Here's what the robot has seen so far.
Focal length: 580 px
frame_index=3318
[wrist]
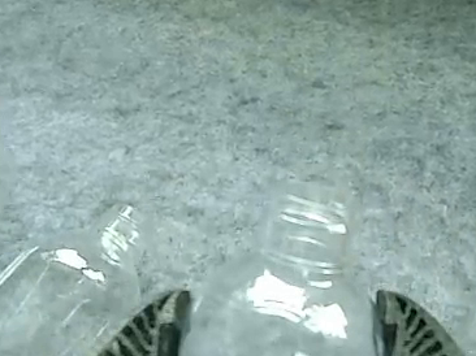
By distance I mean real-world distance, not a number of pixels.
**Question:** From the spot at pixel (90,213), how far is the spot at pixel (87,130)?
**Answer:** The distance separating the spot at pixel (90,213) and the spot at pixel (87,130) is roughly 1.8 in.

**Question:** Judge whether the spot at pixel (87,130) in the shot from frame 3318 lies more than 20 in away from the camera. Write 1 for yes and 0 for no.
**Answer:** 0

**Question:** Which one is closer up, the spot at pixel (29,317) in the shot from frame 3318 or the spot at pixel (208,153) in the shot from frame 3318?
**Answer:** Comparing how far the spot at pixel (29,317) in the shot from frame 3318 and the spot at pixel (208,153) in the shot from frame 3318 are from the camera, the nearer is the spot at pixel (29,317) in the shot from frame 3318.

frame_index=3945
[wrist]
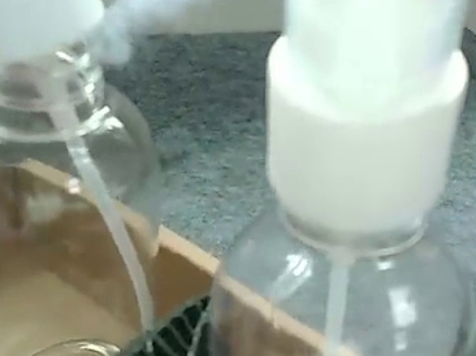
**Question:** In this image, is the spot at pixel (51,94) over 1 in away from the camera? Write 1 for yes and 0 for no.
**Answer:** 1

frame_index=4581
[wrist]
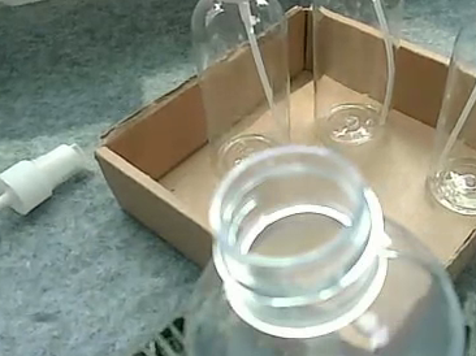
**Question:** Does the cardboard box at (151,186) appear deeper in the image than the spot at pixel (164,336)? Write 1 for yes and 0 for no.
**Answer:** 1

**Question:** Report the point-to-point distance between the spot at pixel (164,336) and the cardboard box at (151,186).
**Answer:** The spot at pixel (164,336) and the cardboard box at (151,186) are 5.7 in apart.

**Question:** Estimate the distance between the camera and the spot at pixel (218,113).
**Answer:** The spot at pixel (218,113) is at a depth of 10.7 in.

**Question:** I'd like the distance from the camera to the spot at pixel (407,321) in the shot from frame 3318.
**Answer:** From the lens, the spot at pixel (407,321) in the shot from frame 3318 is about 4.4 in away.

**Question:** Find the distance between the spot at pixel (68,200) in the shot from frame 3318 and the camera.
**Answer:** The photo places the spot at pixel (68,200) in the shot from frame 3318 at a depth of 9.5 in.

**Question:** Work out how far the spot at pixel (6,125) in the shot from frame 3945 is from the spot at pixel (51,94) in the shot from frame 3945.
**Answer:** In the real scene, the spot at pixel (6,125) in the shot from frame 3945 and the spot at pixel (51,94) in the shot from frame 3945 are separated by 0.4 in, point to point.

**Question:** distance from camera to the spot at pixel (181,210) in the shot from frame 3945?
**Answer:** The z-distance from the camera to the spot at pixel (181,210) in the shot from frame 3945 is 9.3 in.

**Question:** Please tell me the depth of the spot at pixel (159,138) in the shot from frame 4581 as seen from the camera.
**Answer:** The distance between the lens and the spot at pixel (159,138) in the shot from frame 4581 is 11.8 in.

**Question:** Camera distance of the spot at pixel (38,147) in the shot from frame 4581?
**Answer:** The spot at pixel (38,147) in the shot from frame 4581 lies at roughly 13.4 in from the camera.

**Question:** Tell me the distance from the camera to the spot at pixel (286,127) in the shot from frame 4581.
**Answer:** In camera coordinates, the spot at pixel (286,127) in the shot from frame 4581 has a depth of 11.4 in.

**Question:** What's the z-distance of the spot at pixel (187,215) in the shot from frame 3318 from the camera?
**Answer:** The scene depth at the spot at pixel (187,215) in the shot from frame 3318 is 9.1 in.

